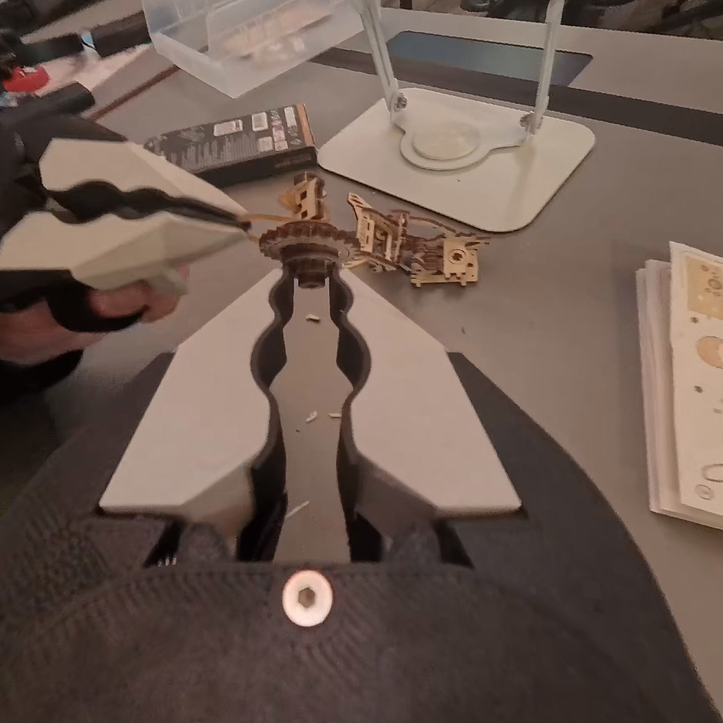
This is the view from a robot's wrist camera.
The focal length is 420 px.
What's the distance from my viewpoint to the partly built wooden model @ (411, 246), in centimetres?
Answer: 29.6 centimetres.
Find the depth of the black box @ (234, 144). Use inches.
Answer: 15.8 inches.
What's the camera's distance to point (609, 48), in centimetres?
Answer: 46.2 centimetres.
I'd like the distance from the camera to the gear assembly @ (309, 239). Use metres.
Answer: 0.127 metres.
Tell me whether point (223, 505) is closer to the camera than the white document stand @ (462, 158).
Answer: Yes.
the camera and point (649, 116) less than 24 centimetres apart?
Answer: No.
